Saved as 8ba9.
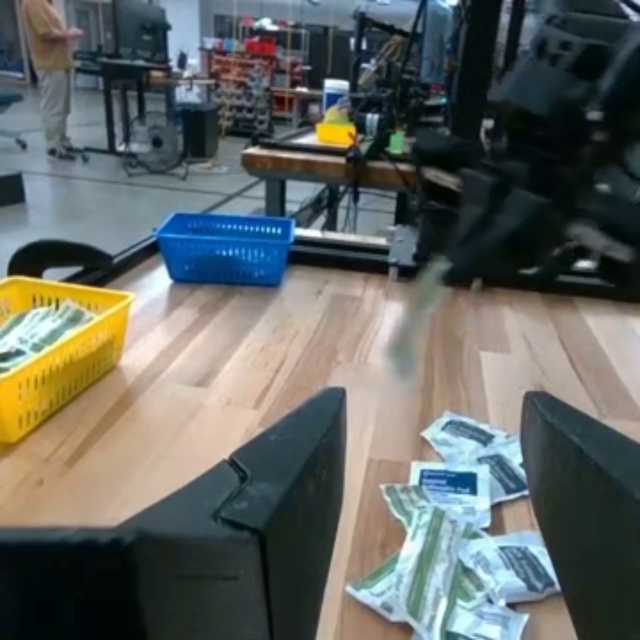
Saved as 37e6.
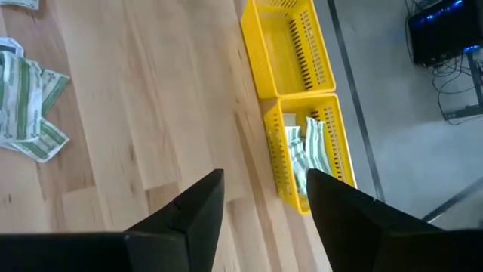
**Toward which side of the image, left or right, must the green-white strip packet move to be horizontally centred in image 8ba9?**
left

